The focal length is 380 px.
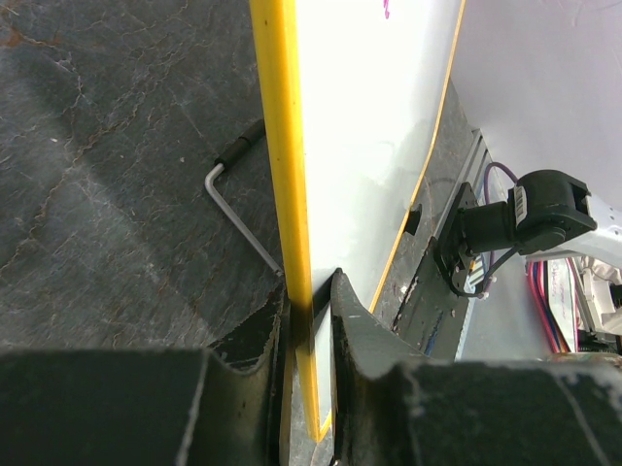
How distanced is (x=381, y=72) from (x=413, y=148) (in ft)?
0.49

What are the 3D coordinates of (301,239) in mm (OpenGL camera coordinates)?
(-4, -1, -97)

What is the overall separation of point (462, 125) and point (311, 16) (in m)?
0.66

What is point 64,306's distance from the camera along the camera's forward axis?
15.8cm

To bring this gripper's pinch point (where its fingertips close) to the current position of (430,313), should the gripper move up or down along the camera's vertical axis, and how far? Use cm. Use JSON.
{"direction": "down", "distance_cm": 6.6}

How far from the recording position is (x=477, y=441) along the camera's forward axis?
0.03 meters

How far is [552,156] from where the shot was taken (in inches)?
27.95

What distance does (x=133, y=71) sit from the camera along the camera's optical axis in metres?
0.20

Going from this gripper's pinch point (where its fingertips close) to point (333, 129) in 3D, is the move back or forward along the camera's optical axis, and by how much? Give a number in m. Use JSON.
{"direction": "back", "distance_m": 0.047}

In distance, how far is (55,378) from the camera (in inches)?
1.26

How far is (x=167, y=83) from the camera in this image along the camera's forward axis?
21.9 cm

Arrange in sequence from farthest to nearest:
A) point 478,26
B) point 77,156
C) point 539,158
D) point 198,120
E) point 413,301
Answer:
point 539,158
point 478,26
point 413,301
point 198,120
point 77,156

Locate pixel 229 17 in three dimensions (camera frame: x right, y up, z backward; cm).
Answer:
(-6.2, 15.4, -27.0)

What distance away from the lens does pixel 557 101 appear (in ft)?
2.15

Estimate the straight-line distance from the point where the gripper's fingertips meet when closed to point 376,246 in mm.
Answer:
90

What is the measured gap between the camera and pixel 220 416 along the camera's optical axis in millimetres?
41

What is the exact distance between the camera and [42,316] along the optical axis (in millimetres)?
152

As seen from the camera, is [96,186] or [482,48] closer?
[96,186]

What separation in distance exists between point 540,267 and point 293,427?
711 millimetres

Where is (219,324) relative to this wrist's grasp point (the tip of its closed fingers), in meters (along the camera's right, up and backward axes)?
(-0.053, -0.032, -0.065)

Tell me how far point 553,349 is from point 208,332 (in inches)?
32.27

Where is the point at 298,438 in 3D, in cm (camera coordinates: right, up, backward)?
(-1.2, -13.1, -24.1)

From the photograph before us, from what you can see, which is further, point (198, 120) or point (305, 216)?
point (198, 120)

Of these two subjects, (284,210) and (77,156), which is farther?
(77,156)

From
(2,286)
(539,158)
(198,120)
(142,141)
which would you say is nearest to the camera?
(2,286)

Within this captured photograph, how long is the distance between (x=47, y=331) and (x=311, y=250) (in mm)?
121

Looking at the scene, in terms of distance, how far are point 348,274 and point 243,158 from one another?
0.12 meters
